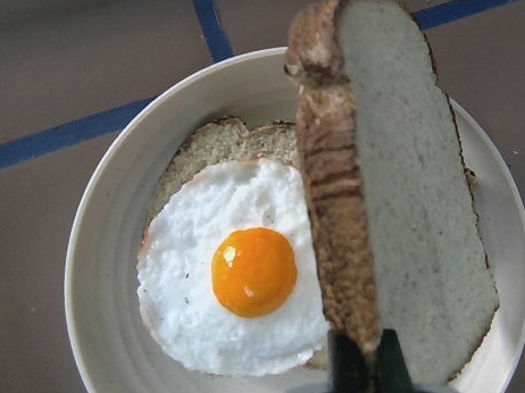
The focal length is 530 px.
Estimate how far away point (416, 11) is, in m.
0.260
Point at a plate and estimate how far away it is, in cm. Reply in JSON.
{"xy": [142, 392], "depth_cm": 21.8}
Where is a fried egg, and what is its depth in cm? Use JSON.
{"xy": [231, 302], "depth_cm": 20.8}
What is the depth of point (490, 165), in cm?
23.8
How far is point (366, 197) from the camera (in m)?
0.139
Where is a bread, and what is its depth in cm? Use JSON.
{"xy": [400, 251], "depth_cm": 14.9}
